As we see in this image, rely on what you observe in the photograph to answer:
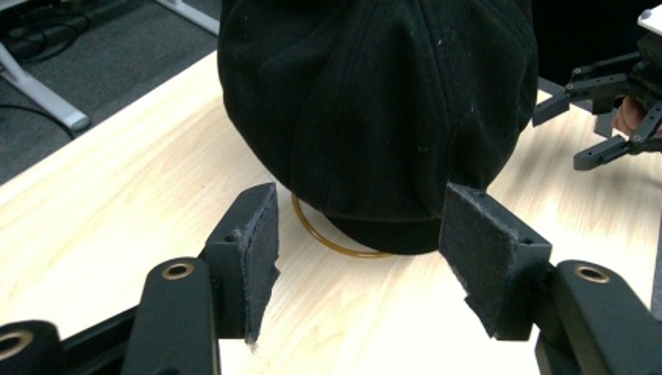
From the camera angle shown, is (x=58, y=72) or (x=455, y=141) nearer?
(x=455, y=141)

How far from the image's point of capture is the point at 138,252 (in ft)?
1.05

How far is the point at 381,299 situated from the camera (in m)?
0.32

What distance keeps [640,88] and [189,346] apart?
1.419ft

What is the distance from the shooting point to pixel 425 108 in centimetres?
16.5

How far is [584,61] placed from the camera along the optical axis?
3.812 ft

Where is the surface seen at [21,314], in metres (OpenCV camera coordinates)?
(-0.261, 0.107, 0.284)

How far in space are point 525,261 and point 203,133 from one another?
0.40 m

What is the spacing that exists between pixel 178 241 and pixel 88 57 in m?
1.51

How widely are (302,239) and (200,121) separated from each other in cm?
20.4

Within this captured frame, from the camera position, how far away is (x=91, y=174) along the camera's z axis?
364mm

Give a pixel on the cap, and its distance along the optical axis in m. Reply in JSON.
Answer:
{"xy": [375, 102], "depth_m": 0.171}

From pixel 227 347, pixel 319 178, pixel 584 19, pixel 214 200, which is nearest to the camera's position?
pixel 319 178

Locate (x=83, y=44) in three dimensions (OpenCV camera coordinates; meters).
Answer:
(-1.067, -0.617, 1.447)

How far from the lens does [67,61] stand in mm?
1384

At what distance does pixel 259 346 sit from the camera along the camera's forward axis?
286 millimetres

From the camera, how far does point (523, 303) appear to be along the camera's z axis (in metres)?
0.07

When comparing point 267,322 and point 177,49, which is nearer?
point 267,322
